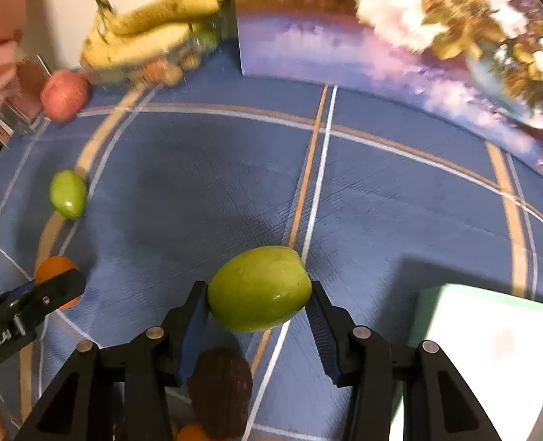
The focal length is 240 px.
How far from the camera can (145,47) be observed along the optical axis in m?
0.186

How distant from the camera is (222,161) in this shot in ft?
0.596

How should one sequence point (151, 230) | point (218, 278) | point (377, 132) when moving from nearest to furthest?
point (218, 278) → point (151, 230) → point (377, 132)

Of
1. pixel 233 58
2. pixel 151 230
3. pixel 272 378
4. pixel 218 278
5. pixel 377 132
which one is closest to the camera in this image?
pixel 218 278

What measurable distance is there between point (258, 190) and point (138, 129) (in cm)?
14.9

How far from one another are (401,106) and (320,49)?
0.324 feet

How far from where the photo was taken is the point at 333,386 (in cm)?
12.0

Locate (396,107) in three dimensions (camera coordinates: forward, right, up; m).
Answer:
(0.201, 0.128, 0.113)

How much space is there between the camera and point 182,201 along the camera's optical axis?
0.170 meters

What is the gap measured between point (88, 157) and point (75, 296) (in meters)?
0.159

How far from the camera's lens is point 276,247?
0.112 m

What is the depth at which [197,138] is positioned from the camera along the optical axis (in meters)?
0.193

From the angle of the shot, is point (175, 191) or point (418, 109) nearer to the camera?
point (175, 191)

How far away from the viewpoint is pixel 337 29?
0.164 meters

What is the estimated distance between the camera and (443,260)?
141mm

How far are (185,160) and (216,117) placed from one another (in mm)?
53

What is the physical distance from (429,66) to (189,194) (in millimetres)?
250

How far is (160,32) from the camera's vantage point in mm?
182

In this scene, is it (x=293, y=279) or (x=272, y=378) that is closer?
(x=293, y=279)

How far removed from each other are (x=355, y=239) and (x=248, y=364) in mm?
102

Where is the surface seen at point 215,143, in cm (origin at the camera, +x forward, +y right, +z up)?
(18.9, -4.6, 6.3)

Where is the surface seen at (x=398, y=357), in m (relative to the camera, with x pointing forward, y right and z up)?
(0.066, 0.045, -0.047)

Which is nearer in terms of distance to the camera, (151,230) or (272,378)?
(272,378)
